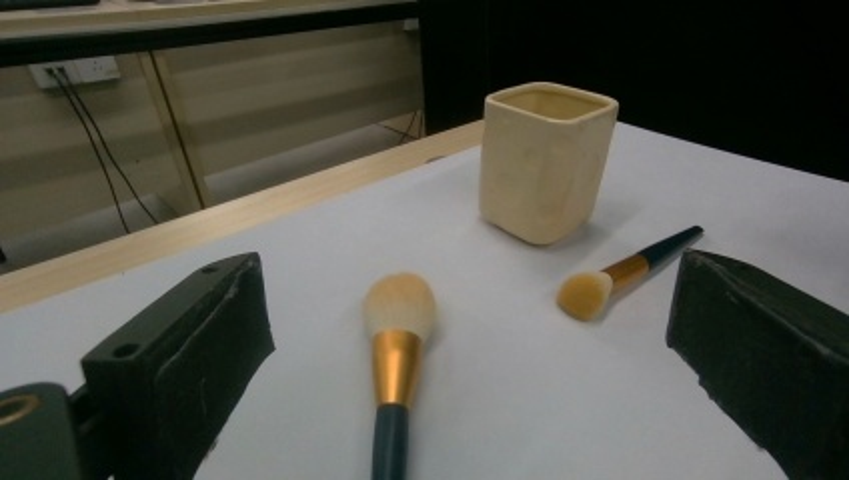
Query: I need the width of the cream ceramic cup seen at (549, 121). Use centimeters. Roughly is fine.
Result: 10 cm
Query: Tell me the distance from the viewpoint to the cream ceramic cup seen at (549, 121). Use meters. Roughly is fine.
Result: 0.30 m
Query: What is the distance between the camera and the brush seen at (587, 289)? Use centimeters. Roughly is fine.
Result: 29 cm
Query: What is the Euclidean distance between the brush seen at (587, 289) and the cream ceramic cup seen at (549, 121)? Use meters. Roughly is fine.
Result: 0.12 m
